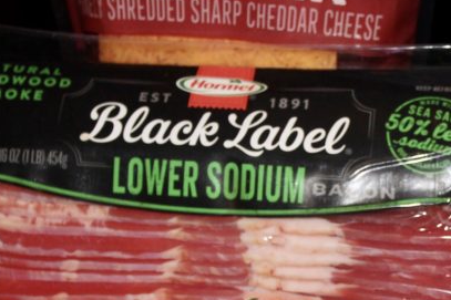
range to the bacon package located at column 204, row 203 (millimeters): 645
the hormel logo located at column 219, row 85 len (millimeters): 34
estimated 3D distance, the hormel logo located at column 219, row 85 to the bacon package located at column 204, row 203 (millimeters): 45
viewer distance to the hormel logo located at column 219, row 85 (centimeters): 65.4
